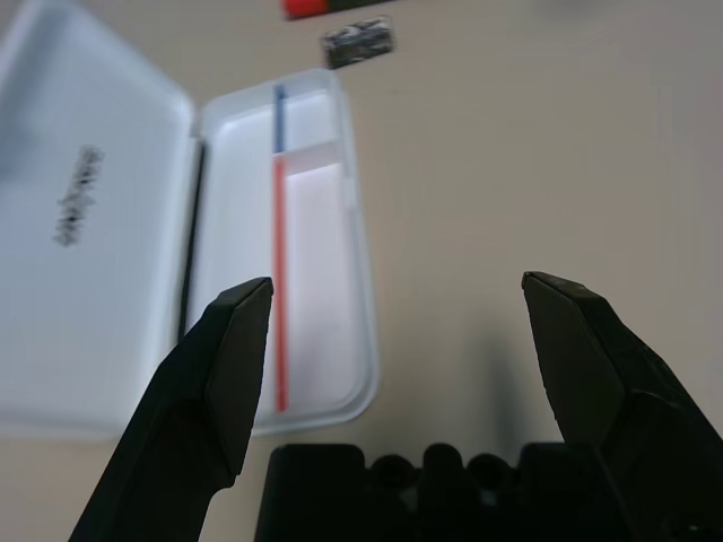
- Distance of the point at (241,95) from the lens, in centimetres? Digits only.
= 28.9
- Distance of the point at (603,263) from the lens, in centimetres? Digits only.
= 17.6
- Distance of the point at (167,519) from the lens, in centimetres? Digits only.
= 7.2
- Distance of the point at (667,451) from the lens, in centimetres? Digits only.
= 6.8
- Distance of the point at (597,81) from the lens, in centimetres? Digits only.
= 22.8
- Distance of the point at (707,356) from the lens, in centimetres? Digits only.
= 15.4
